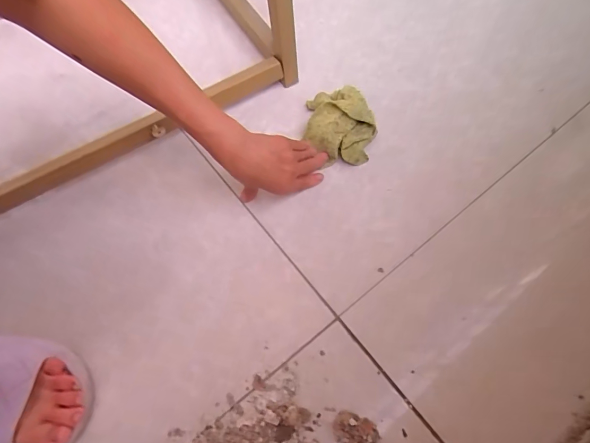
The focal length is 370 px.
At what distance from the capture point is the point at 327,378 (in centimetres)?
41.5

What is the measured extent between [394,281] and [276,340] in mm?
161

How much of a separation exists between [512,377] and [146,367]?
0.414 m

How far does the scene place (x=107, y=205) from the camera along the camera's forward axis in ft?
1.715

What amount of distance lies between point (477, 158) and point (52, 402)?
24.26 inches

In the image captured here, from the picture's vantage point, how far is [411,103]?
56.9 cm

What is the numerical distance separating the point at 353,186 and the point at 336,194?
2.6cm

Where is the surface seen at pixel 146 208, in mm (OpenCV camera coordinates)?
(-205, -18, 519)

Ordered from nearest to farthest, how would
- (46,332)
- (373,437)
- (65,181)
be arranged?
(373,437), (46,332), (65,181)

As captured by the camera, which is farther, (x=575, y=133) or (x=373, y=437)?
(x=575, y=133)

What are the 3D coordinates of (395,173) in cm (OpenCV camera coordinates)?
(14.2, -6.7, 51.9)

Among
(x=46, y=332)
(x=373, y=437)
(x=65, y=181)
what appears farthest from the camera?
(x=65, y=181)

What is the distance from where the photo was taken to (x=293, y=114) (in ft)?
1.873

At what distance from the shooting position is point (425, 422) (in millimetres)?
394

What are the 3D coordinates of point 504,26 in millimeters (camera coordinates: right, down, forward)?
(370, -344, 645)

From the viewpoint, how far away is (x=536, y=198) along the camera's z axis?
19.57 inches

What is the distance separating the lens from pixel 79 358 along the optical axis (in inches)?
17.23

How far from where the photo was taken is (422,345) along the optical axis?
42.4cm

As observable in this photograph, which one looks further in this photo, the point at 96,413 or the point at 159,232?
the point at 159,232

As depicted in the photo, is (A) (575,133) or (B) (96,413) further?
(A) (575,133)

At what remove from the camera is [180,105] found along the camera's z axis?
0.363 m

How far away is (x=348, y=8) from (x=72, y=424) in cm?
75.3

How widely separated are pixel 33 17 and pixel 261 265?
0.324 m
